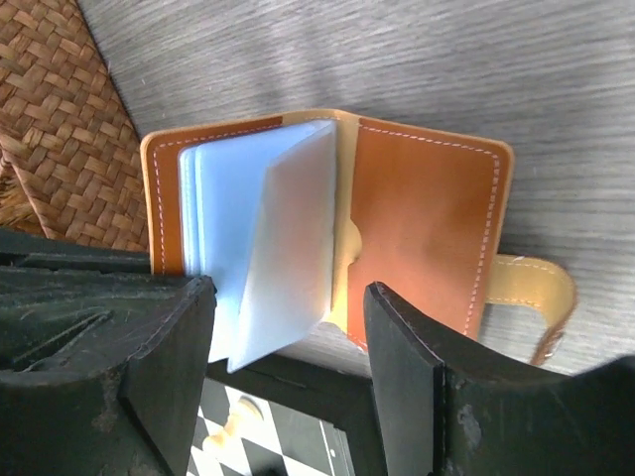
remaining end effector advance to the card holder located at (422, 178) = 3.3 centimetres.
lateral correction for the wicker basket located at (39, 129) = Left.
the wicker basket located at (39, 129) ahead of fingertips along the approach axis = 12.4 centimetres.
